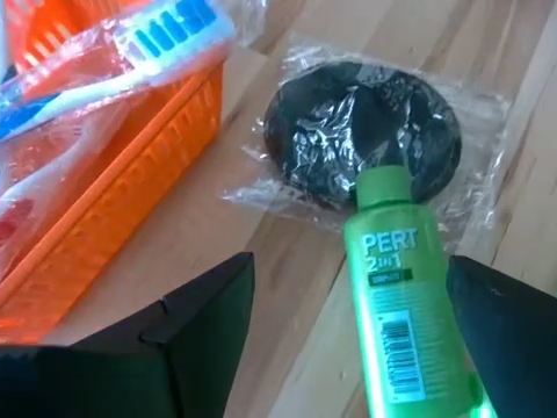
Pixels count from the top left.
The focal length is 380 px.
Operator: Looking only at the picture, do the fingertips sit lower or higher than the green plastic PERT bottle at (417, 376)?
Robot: higher
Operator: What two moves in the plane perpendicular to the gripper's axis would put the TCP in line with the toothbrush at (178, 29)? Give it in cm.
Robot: left 5.8 cm and up 7.0 cm
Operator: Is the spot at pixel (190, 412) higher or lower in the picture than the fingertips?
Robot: lower
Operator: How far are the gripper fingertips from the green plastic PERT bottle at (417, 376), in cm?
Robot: approximately 5.5 cm
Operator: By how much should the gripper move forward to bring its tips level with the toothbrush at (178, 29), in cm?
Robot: approximately 4.4 cm
